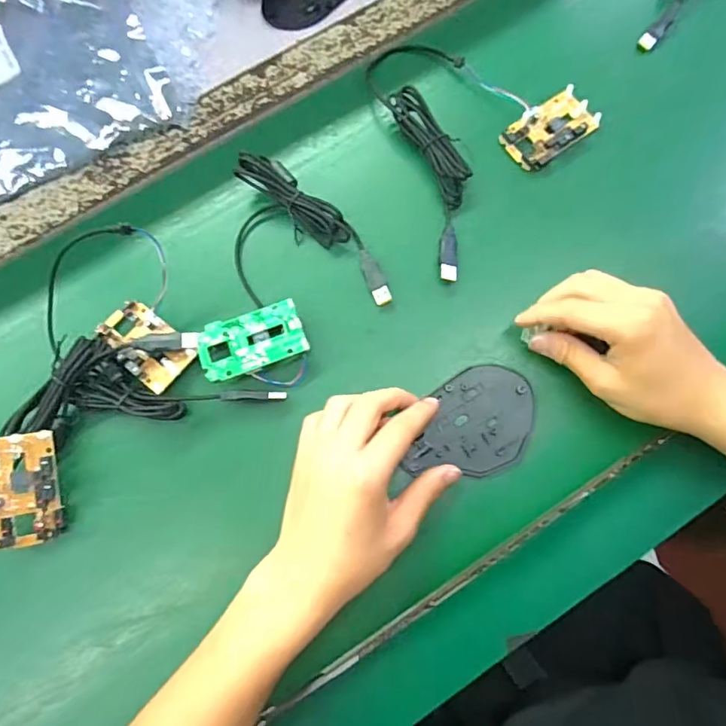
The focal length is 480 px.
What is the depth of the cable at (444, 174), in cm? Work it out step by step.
Edge pixels: (374, 58), (457, 280)
Physical size ≈ 19.8 cm
Size in pixels = sqrt((457 - 374)^2 + (280 - 58)^2) = 237 px
Distance from the camera = focal length * physical size / size in pixels = 480 * 19.8 / 237 = 40.1 cm
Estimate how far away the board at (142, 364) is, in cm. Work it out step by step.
Edge pixels: (114, 310), (178, 377)
Physical size ≈ 7.0 cm
Size in pixels = sqrt((178 - 114)^2 + (377 - 310)^2) = 93 px
Distance from the camera = focal length * physical size / size in pixels = 480 * 7.0 / 93 = 36.1 cm
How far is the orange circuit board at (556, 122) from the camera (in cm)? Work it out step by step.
Edge pixels: (509, 156), (587, 101)
Physical size ≈ 8.1 cm
Size in pixels = sqrt((587 - 509)^2 + (156 - 101)^2) = 95 px
Distance from the camera = focal length * physical size / size in pixels = 480 * 8.1 / 95 = 40.9 cm
